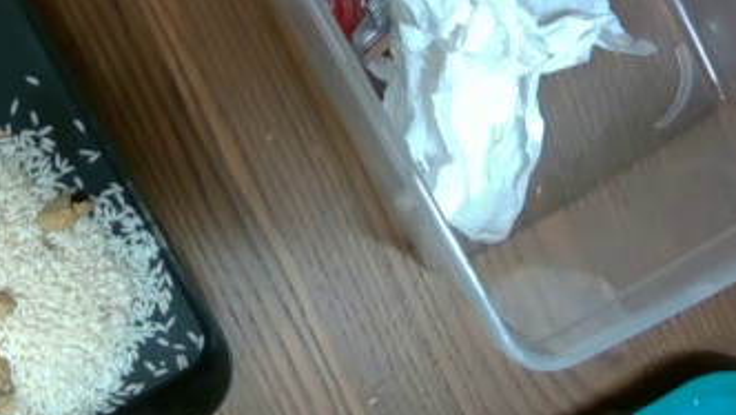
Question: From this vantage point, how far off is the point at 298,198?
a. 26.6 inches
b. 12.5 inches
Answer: b

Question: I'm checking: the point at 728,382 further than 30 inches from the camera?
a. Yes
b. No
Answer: b

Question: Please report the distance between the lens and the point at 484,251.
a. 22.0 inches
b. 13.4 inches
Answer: b

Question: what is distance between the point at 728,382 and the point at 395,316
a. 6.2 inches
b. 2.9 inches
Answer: a

